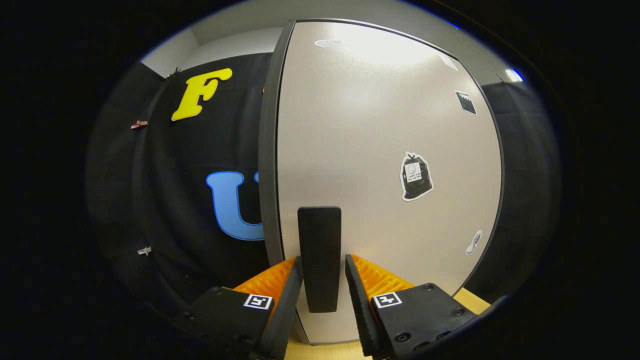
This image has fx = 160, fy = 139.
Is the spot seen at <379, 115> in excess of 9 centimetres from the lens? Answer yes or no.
Yes

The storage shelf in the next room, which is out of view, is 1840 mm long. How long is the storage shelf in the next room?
The storage shelf in the next room is 1840 mm long.

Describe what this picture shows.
A wide-angle view shows a two-fingered gripper in front of a light-coloured panel with a black handle and several stickers, with black curtains and big colourful letters behind it.

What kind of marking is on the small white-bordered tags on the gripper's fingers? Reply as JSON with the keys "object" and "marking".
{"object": "gripper finger tags", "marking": "black and white square fiducial pattern"}

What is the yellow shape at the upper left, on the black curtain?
It is a large yellow letter F.

